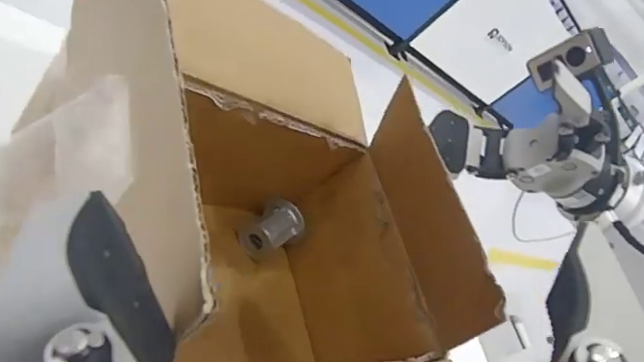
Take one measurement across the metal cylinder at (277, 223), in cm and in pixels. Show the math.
Actual size ≈ 7.1 cm
Endpoints: (242, 244), (298, 211)
Size in pixels = √((298 - 242)² + (244 - 211)²) = 65 px
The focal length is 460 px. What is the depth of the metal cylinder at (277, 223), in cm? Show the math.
Depth = focal length × actual size / size in pixels = 460 × 7.1 / 65 = 50.2 cm
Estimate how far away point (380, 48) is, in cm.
316.9
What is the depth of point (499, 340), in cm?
219.7
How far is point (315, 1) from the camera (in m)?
2.764
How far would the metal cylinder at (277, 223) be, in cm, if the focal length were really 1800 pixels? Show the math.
Depth = focal length × actual size / size in pixels = 1800 × 7.1 / 65 = 196.6 cm
